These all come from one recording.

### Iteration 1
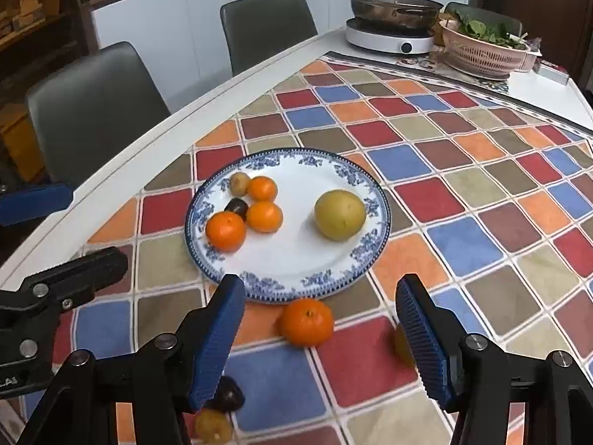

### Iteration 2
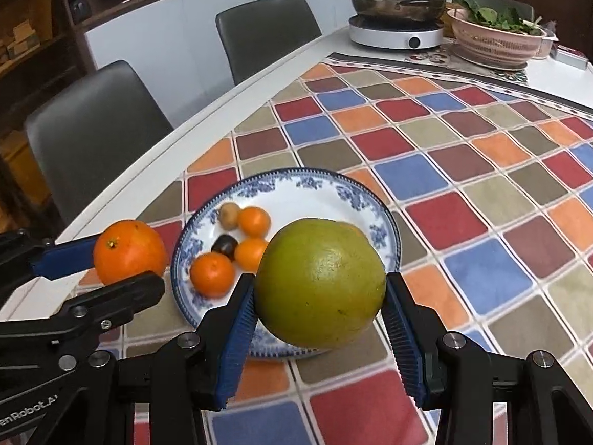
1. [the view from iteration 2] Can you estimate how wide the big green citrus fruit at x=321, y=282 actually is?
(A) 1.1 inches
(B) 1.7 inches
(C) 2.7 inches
B
